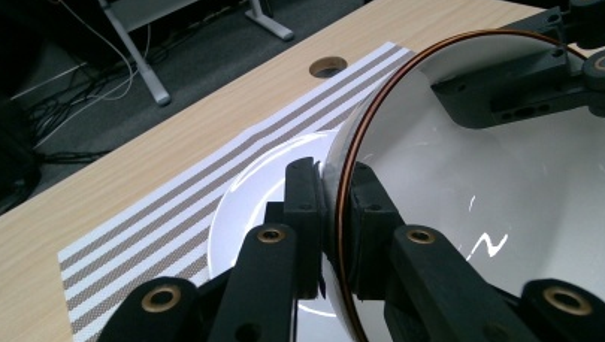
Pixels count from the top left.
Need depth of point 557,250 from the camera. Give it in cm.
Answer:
It's about 13.0cm away.
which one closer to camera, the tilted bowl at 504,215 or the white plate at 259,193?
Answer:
I'd say the tilted bowl.
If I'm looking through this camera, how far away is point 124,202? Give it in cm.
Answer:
About 33.3cm.
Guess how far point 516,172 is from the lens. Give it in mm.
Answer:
I'd estimate 143mm.
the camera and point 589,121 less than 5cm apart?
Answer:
No.
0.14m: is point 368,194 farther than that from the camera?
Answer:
No.
